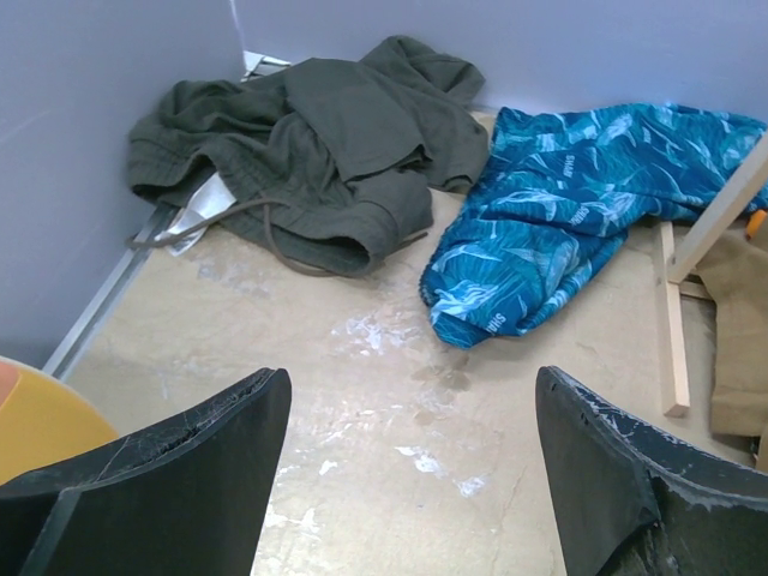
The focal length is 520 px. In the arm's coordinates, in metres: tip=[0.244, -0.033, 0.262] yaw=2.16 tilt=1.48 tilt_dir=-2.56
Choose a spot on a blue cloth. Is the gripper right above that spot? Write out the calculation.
Blue cloth: pixel (594, 168)
Going straight down, the gripper lands at: (390, 554)
Error right in the image ≈ 0.184 m
Error up in the image ≈ 0.350 m
Image right, in the arm's axes = (cos(yaw), sin(yaw)) = (cos(2.16), sin(2.16)) = (-0.556, 0.831)
Image up, in the arm's axes = (-sin(yaw), cos(yaw)) = (-0.831, -0.556)
Move = error right · image right + error up · image up = 0.184 · (-0.556, 0.831) + 0.350 · (-0.831, -0.556) = (-0.393, -0.042) m
Goal = tip + move = (0.244, -0.033) + (-0.393, -0.042) = (-0.149, -0.075) m
Length of the move = √((-0.393)² + (-0.042)²) = 0.395 m
Lined up (within 0.02 m)? 0.395 ≥ 0.02, so no
